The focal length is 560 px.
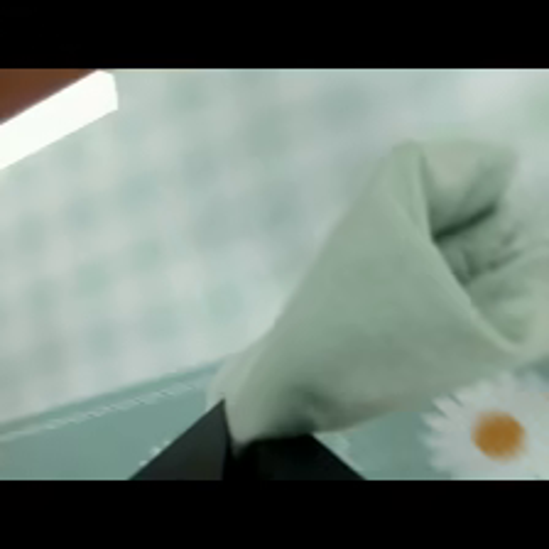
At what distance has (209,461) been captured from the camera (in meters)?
0.140
